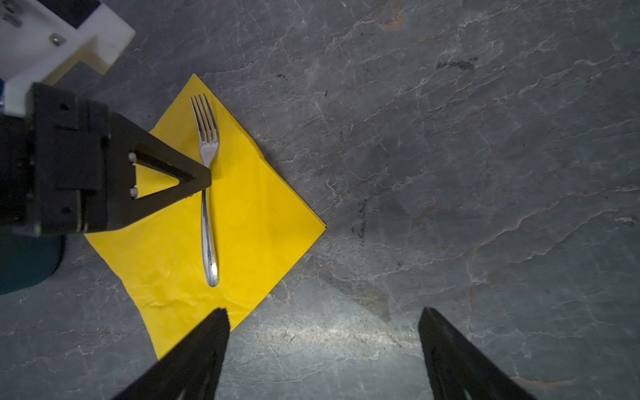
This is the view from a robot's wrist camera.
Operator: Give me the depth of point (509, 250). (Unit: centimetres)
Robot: Around 15.6 cm.
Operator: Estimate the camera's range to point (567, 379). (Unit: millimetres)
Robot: It's 144 mm away.
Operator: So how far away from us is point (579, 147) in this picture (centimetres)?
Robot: 15.0 cm.
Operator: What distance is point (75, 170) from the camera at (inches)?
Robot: 4.5 in, roughly.
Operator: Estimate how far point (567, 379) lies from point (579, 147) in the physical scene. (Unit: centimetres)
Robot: ~14.1 cm
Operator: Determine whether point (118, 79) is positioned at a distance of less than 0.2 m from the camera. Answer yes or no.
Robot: no
